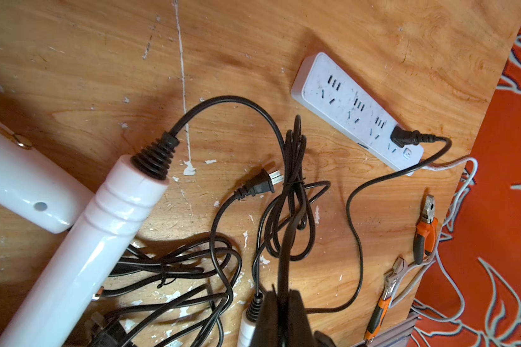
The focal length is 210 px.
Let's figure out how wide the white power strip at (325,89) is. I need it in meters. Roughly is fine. 0.05m
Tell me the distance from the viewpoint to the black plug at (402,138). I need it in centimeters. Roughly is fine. 26cm
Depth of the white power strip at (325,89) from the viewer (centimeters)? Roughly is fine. 21cm
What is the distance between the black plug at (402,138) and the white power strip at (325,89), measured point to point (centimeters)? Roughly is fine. 13cm
